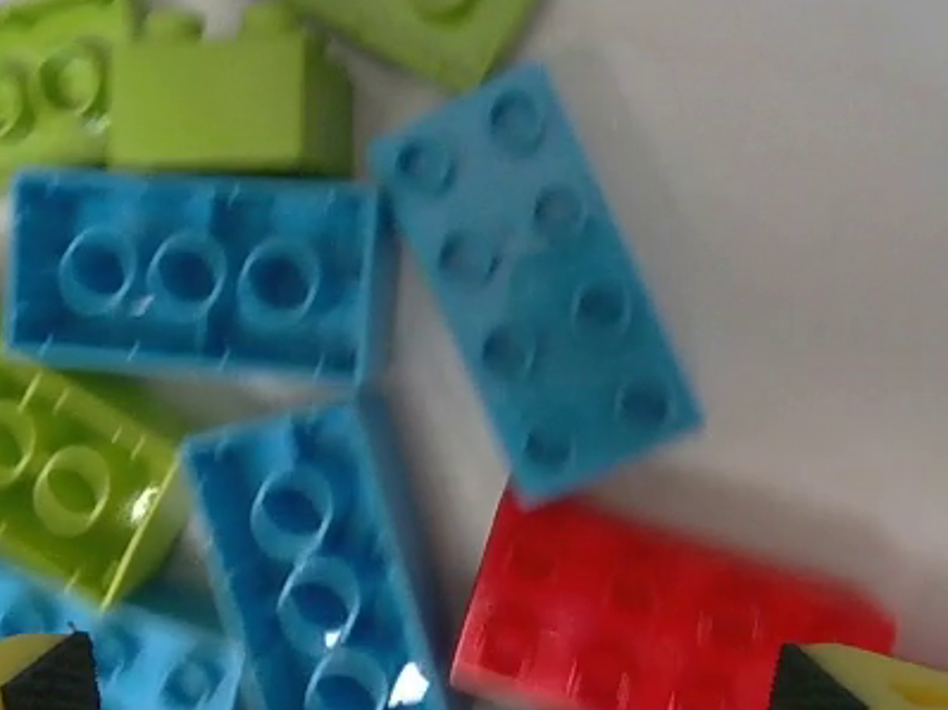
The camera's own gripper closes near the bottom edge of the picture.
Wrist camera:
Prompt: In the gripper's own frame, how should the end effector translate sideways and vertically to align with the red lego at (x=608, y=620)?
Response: 1.1 inches right and 1.3 inches down

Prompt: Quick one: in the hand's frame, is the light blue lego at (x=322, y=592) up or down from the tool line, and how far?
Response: 1.4 inches down

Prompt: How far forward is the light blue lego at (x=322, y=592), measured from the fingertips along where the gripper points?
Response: 2.1 inches

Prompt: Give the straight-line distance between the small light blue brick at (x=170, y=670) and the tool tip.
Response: 3.2 inches

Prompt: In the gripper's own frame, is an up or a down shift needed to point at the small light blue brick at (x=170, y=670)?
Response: down

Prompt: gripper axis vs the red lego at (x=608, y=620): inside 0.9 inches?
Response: no

